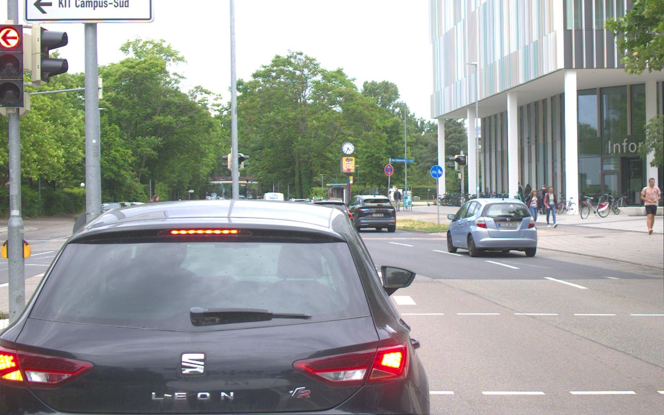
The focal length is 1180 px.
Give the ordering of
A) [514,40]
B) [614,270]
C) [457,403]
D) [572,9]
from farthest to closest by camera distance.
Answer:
1. [514,40]
2. [572,9]
3. [614,270]
4. [457,403]

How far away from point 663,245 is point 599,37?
116 feet

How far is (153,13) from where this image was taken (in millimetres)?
15993

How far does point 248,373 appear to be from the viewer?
4048 mm

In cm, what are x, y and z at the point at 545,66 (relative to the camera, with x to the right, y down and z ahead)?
(1298, -819, 7148)

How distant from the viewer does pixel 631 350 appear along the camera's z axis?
11422mm

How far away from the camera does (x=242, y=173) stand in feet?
138

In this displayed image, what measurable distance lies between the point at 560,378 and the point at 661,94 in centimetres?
6742

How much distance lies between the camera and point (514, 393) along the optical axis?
8.95 m

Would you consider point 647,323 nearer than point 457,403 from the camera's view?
No

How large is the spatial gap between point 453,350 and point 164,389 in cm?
765

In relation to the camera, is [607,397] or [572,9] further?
[572,9]

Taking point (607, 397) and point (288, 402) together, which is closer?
point (288, 402)

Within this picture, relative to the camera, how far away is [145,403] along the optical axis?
400cm

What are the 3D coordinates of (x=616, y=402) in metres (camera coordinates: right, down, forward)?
(2.07, 1.43, 8.58)

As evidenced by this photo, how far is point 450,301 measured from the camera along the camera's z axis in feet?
55.0

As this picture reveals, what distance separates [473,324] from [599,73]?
190 feet

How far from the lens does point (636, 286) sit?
64.5ft

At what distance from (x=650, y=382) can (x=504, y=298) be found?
7822mm

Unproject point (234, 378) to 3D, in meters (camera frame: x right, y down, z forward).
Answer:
(-0.32, 0.59, 4.00)

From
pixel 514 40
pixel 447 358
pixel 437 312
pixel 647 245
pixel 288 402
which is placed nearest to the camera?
pixel 288 402

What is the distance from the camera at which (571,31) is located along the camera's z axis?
216 ft

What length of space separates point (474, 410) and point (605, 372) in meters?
2.21
